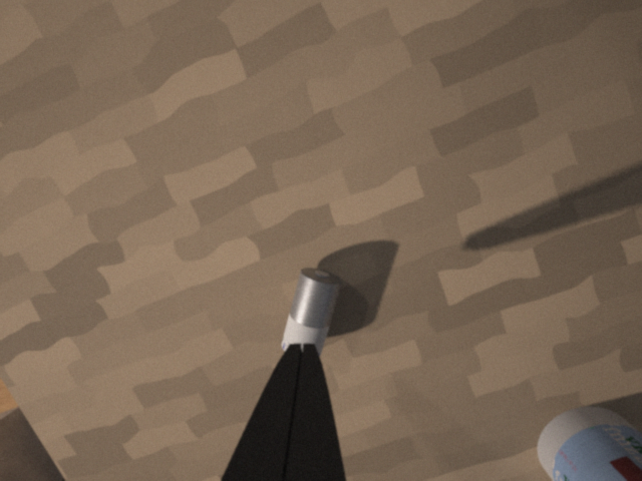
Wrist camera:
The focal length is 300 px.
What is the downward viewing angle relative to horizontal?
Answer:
79°
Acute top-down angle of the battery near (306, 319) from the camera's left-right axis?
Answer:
75°
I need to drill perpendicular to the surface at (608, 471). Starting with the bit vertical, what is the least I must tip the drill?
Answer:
90°
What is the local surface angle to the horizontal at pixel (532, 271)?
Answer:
0°
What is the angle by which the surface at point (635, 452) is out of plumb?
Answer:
0°
